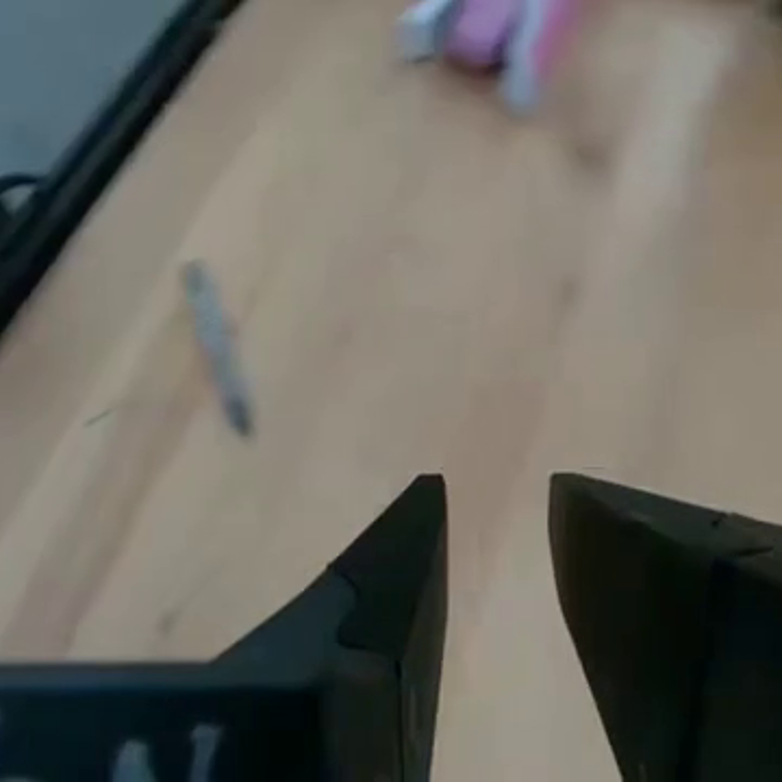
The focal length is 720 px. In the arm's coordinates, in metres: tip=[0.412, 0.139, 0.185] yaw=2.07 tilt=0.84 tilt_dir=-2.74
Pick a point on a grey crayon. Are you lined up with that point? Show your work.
Grey crayon: at (213, 333)
Where the gripper would land, going straight down: (420, 657)
Gap right in the picture ≈ -0.098 m
Gap up in the picture ≈ 0.138 m
Picture right, in the arm's axes = (cos(yaw), sin(yaw)) = (cos(2.07), sin(2.07)) = (-0.479, 0.878)
Picture up, in the arm's axes = (-sin(yaw), cos(yaw)) = (-0.878, -0.479)
Move = gap right · picture right + gap up · picture up = -0.098 · (-0.479, 0.878) + 0.138 · (-0.878, -0.479) = (-0.074, -0.152) m
Target = tip + move = (0.412, 0.139) + (-0.074, -0.152) = (0.338, -0.013) m
Length of the move = √((-0.074)² + (-0.152)²) = 0.169 m
Lined up (within 0.02 m)? 0.169 ≥ 0.02, so no
